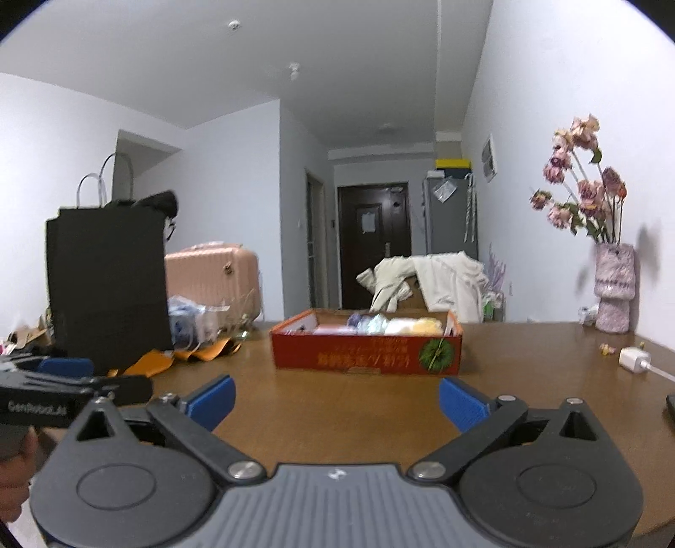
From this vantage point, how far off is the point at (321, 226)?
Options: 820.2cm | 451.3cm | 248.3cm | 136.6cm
451.3cm

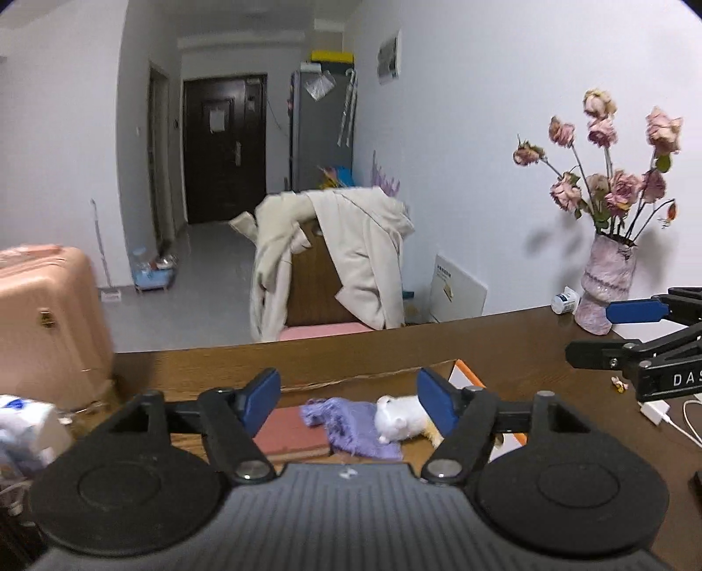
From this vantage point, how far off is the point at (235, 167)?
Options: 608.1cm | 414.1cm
414.1cm

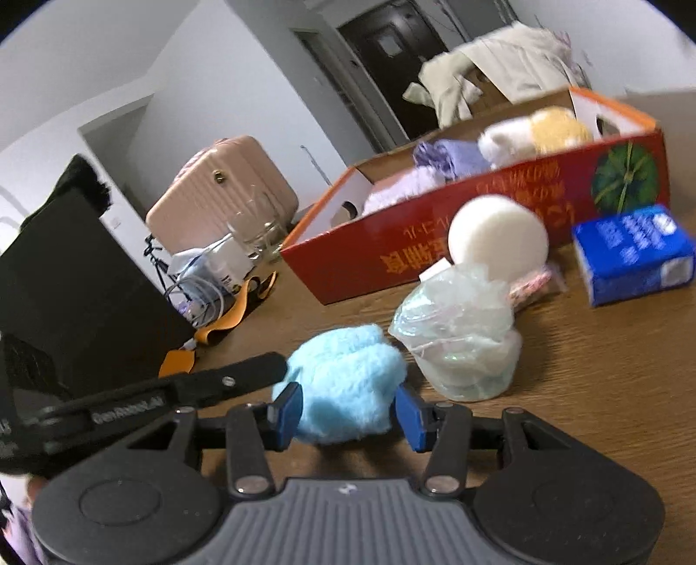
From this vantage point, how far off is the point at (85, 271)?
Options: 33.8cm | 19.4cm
33.8cm

